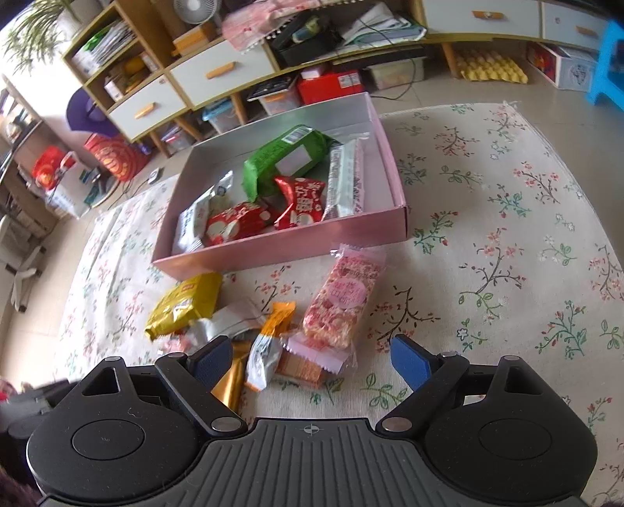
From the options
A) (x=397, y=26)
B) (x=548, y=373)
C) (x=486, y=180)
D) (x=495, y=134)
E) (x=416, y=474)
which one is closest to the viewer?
(x=416, y=474)

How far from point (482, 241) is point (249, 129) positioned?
0.301m

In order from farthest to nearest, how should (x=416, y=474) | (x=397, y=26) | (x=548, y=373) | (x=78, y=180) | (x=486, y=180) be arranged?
(x=78, y=180) > (x=397, y=26) > (x=486, y=180) > (x=548, y=373) > (x=416, y=474)

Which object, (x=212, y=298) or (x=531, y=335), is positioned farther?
(x=212, y=298)

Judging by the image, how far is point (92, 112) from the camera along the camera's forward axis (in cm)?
90.4

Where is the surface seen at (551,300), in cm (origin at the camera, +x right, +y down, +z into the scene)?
(18.3, 2.4, 16.7)

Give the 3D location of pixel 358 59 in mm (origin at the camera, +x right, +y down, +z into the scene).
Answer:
(152, -703, 784)

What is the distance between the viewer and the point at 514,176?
0.748 ft

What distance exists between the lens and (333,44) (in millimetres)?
745

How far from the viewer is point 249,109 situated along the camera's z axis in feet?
3.456

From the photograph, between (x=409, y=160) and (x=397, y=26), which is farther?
(x=397, y=26)

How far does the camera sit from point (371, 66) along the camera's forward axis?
81.5 cm

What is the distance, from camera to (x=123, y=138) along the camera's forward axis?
1131mm

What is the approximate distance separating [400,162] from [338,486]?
0.973 feet

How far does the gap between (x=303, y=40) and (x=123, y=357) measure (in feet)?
3.110

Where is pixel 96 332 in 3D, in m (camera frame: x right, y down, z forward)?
(-0.301, 0.088, 0.316)

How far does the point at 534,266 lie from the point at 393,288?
12.2cm

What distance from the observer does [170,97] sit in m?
0.890

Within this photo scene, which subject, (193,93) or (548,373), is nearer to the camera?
(548,373)

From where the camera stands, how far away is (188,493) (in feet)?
0.116

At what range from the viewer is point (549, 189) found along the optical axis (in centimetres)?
20.6

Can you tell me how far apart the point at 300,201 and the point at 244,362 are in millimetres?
145

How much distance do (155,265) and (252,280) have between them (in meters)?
0.103
